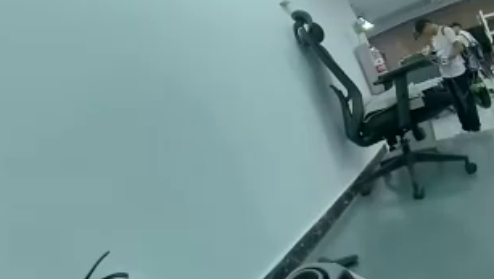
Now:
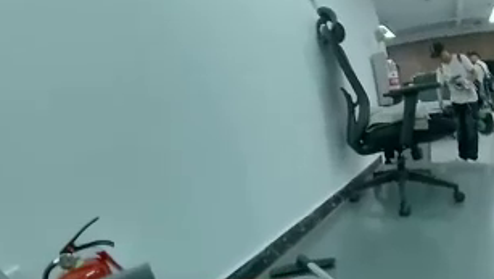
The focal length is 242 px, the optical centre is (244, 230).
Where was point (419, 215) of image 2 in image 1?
[434, 194]
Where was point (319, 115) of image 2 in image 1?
[313, 116]
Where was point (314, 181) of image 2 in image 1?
[321, 182]
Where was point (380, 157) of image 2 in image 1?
[383, 145]
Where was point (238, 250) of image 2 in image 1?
[257, 264]
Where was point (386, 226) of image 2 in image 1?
[404, 212]
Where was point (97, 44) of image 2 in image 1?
[83, 87]
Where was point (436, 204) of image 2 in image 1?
[450, 179]
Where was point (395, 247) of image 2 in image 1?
[416, 232]
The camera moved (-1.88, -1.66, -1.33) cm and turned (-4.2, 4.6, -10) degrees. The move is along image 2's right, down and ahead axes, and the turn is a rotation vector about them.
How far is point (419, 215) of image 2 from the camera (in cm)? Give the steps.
Match in image 1: (434, 194)
Lens distortion: too large to triangulate
Depth by eye ≈ 111.8 cm
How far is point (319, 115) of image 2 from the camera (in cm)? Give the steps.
Match in image 1: (313, 116)
Lens distortion: too large to triangulate
Depth by eye ≈ 123.5 cm
